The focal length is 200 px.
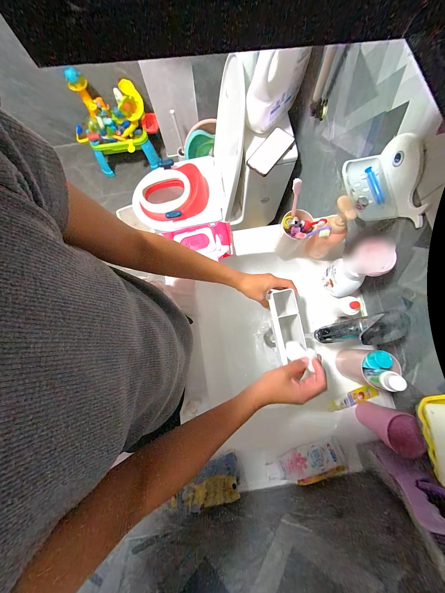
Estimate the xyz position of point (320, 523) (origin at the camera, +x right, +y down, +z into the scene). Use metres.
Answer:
(0.164, 0.377, 0.337)

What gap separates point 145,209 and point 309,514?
1104mm

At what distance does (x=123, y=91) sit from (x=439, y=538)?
73.70 inches

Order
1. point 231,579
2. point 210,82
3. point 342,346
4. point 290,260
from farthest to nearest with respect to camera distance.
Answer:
point 210,82 > point 290,260 > point 342,346 > point 231,579

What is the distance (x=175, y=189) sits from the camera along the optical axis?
97.5cm

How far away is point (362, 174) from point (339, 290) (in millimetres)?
235

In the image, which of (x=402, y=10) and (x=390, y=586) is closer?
(x=402, y=10)

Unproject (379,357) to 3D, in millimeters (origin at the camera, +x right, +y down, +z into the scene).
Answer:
(283, 109, 364)

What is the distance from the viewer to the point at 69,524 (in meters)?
0.22

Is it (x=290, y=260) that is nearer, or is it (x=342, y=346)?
(x=342, y=346)

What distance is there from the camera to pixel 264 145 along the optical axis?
0.63 m

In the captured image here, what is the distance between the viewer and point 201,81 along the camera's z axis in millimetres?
1005

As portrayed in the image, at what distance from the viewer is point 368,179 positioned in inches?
15.26

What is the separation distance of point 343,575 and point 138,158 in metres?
1.87

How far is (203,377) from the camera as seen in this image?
48.9 centimetres

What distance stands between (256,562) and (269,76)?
0.93 meters

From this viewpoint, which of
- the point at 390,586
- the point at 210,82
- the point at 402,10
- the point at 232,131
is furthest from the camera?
the point at 210,82

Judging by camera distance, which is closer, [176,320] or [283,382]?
[283,382]

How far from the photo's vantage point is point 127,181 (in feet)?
4.79

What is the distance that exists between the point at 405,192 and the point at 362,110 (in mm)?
205

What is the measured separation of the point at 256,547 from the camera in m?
0.32

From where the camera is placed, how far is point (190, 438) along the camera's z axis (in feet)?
1.05

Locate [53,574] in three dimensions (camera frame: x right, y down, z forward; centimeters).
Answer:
(-15.7, 25.8, 18.7)
